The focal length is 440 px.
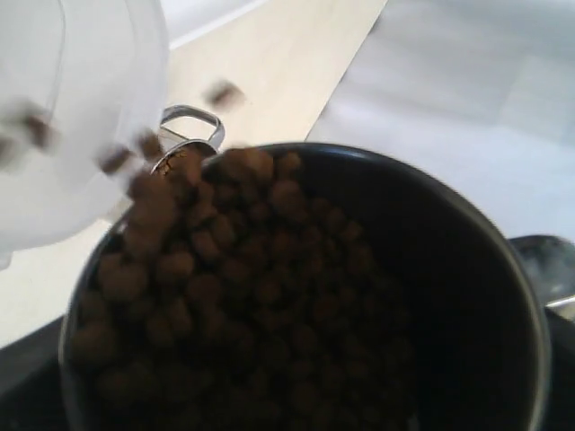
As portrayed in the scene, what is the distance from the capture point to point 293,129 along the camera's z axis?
1.982ft

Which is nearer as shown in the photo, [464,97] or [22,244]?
[22,244]

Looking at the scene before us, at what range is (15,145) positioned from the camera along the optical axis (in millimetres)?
141

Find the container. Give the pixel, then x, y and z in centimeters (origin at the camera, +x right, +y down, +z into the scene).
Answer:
(73,116), at (-6.6, -2.5, 13.9)

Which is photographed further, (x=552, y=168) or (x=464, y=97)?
(x=464, y=97)

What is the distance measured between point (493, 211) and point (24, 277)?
1.555ft

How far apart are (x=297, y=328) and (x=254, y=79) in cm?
42.4

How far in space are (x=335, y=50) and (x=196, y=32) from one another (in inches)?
11.97

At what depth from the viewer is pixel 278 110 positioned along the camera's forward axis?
0.55 m

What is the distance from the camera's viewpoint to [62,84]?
0.14m

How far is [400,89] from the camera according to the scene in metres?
0.63

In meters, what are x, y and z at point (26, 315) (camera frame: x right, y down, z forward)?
(-0.192, 0.087, 0.329)

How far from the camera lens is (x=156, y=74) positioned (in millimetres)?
125

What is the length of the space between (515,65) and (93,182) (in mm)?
590

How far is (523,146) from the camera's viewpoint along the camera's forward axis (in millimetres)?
532

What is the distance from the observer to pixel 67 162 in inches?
5.35

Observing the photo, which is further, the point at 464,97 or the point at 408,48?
the point at 408,48

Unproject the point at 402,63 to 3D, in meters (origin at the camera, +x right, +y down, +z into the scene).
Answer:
(0.168, -0.195, 0.646)
